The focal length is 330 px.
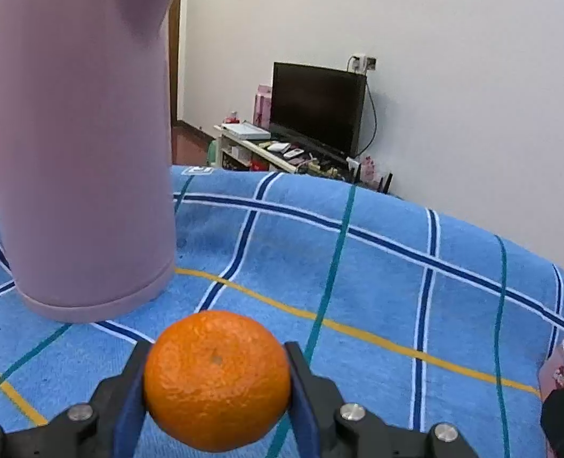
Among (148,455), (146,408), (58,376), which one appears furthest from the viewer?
(58,376)

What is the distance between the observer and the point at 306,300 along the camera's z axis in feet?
0.759

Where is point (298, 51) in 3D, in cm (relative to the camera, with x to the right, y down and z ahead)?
(16.4, -121.2, 200.4)

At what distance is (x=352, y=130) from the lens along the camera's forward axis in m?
1.594

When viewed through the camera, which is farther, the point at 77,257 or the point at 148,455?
the point at 77,257

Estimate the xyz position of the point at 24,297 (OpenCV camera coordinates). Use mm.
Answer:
(-181, 45, 174)

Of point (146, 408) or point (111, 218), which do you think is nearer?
point (146, 408)

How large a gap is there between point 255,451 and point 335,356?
0.082m

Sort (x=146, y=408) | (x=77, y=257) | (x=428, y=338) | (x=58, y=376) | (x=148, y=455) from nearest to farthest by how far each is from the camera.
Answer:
(x=146, y=408) → (x=148, y=455) → (x=58, y=376) → (x=77, y=257) → (x=428, y=338)

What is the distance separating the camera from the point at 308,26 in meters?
1.855

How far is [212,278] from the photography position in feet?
0.785

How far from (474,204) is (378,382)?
132.0 centimetres

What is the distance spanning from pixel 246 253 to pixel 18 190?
0.574 feet

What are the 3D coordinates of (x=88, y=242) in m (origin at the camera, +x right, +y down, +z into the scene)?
(-0.110, 0.005, 0.163)

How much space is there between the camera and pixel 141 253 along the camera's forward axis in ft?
0.634

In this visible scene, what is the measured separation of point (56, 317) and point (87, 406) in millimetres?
149

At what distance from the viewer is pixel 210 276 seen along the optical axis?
0.242 metres

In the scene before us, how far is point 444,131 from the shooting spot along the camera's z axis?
4.249ft

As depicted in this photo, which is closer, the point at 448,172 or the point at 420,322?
the point at 420,322

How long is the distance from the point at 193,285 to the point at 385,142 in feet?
5.145

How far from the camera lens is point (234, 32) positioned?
262.3cm

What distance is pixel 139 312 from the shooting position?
197 millimetres
